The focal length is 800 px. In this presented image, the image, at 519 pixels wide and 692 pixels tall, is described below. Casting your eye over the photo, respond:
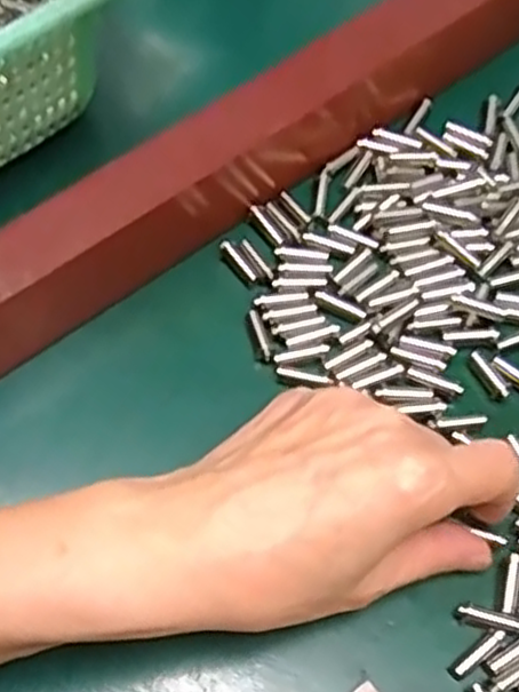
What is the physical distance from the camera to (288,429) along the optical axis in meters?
0.240

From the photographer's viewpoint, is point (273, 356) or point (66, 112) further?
point (66, 112)

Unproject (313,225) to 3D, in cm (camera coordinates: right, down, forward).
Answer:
(2.1, -4.5, 34.0)

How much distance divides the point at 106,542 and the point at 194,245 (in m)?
0.152

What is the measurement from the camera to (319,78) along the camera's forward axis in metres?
0.334

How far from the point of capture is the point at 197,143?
314mm

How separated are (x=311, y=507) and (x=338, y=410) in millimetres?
33

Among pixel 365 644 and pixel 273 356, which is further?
pixel 273 356

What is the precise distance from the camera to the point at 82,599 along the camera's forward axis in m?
0.209

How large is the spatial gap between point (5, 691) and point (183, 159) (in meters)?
0.196

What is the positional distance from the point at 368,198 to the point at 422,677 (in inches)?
7.51

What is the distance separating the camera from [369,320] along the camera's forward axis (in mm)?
315

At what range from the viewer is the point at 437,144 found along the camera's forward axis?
1.206 ft

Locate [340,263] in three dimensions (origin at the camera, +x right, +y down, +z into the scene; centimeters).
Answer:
(3.1, -3.0, 33.1)

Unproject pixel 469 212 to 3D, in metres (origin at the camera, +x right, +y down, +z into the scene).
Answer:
(0.082, -0.050, 0.342)

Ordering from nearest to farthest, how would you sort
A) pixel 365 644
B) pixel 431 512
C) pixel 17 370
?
1. pixel 431 512
2. pixel 365 644
3. pixel 17 370

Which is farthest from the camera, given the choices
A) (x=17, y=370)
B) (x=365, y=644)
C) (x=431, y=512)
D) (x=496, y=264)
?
(x=496, y=264)

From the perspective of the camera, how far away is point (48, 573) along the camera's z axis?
209 mm

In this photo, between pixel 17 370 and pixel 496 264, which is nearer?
pixel 17 370

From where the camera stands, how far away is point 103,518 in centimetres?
22.2

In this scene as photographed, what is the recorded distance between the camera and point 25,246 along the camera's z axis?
284 millimetres

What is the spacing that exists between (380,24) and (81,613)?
0.256m

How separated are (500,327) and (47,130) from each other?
0.196 meters
